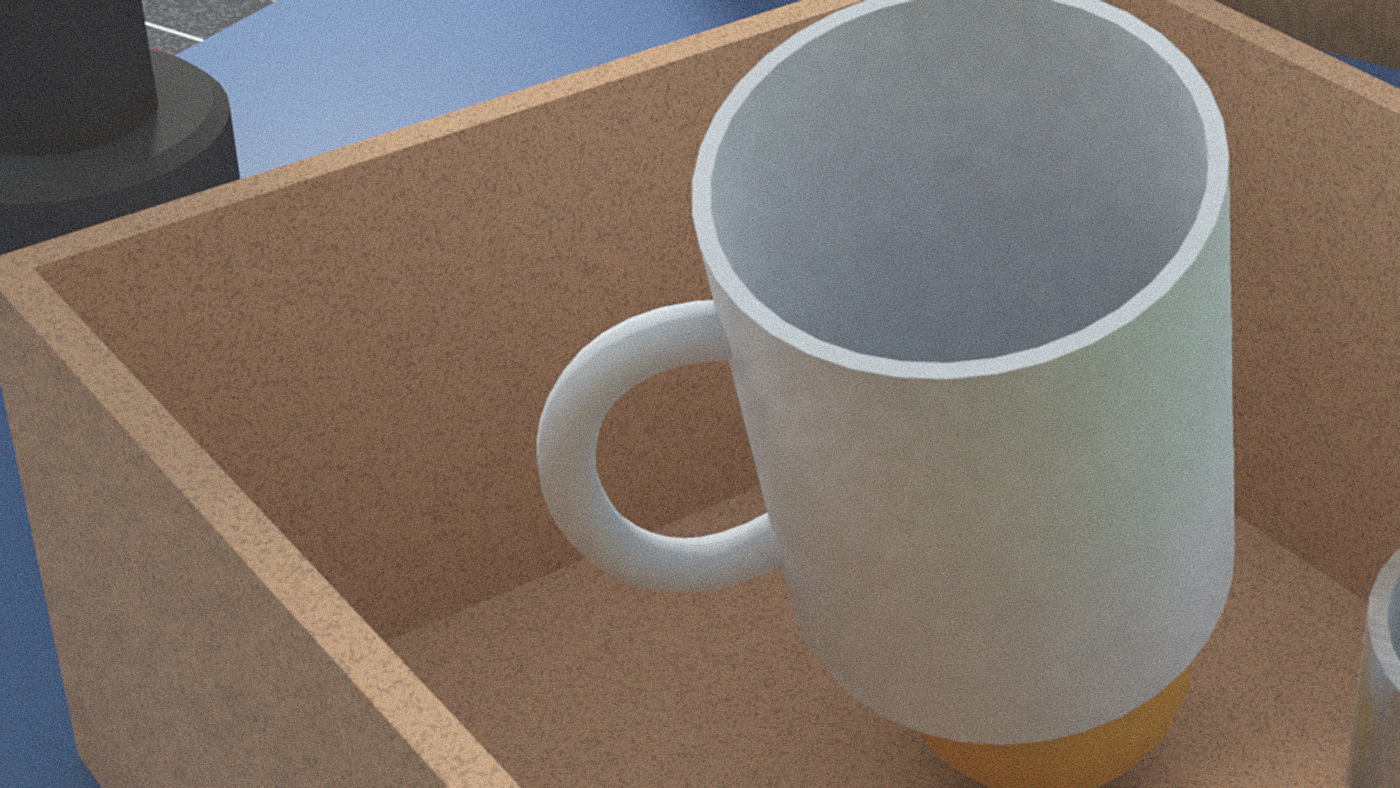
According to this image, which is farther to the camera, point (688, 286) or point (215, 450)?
point (688, 286)

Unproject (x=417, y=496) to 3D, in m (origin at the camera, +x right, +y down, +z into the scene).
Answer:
(-0.061, 0.022, 0.566)

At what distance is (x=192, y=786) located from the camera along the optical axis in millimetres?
483

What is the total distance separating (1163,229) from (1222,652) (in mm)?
140

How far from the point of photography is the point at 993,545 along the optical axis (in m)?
0.426

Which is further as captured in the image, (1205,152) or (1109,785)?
(1109,785)

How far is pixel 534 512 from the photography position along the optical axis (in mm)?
588

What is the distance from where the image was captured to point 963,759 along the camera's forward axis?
0.512 metres

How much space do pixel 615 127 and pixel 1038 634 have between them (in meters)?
0.161

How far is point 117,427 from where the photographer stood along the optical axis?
445 mm

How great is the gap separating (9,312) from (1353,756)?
0.817 ft

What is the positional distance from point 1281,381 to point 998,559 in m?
0.173

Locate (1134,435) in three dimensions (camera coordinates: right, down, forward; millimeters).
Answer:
(68, 7, 414)

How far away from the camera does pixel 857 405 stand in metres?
0.403

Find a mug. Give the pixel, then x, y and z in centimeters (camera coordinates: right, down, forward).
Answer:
(950, 244), at (4.7, -2.8, 49.1)

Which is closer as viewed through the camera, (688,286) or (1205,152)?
(1205,152)

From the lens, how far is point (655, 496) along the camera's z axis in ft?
1.991

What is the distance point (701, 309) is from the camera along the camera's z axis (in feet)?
1.404
